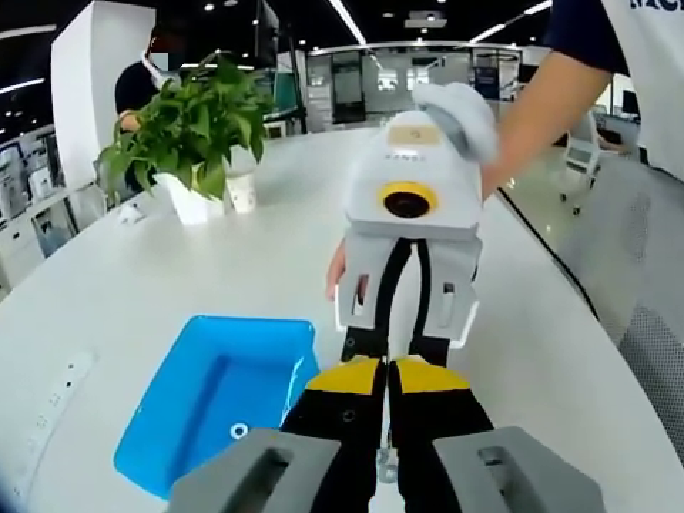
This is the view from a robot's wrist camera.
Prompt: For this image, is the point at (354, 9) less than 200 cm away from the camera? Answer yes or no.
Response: No.

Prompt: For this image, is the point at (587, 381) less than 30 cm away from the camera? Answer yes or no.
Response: Yes.

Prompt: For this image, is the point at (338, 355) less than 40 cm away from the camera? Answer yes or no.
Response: Yes.

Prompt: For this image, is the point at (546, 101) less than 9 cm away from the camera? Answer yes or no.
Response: No.

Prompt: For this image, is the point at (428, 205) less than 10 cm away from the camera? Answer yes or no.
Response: No.

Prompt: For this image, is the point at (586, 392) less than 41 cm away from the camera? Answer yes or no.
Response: Yes.

